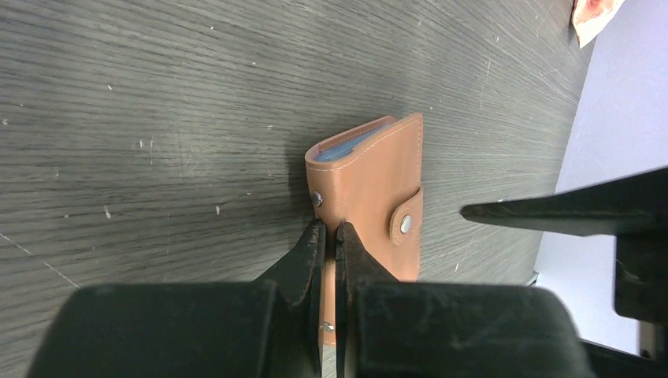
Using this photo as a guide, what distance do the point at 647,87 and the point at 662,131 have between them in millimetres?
66

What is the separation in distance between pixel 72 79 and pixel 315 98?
0.274 ft

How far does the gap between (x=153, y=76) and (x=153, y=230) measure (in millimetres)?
47

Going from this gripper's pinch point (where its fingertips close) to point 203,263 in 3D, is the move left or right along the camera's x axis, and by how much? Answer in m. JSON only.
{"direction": "left", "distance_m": 0.045}

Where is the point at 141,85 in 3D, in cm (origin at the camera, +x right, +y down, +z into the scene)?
(-5.5, -3.0, 9.6)

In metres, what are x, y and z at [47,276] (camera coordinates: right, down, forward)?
(-0.077, 0.023, 0.091)

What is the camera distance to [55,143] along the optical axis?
86mm

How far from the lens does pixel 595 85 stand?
0.525 metres

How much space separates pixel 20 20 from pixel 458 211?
0.276 metres

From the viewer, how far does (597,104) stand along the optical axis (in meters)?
0.525

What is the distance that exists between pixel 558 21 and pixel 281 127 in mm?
375

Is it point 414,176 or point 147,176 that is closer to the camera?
point 147,176

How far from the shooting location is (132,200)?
0.102 metres

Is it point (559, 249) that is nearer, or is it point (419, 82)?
point (419, 82)

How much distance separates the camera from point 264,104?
0.416 feet

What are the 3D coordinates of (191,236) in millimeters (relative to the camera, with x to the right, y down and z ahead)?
(-50, 16, 118)

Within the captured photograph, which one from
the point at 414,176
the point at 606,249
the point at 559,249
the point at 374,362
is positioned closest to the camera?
the point at 374,362

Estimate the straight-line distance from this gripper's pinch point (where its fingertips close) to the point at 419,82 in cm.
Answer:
10.8

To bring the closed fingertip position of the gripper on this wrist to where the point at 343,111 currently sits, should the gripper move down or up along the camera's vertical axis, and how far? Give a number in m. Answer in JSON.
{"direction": "up", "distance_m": 0.055}

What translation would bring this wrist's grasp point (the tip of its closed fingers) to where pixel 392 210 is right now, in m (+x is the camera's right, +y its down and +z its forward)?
(0.031, -0.008, 0.018)

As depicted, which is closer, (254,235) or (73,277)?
(73,277)

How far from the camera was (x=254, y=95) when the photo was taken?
12.3 centimetres

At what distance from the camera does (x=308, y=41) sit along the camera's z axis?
13.4 cm

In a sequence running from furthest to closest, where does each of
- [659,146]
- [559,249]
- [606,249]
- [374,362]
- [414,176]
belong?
1. [559,249]
2. [606,249]
3. [659,146]
4. [414,176]
5. [374,362]

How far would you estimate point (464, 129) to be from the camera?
0.834 ft

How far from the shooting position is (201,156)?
114 mm
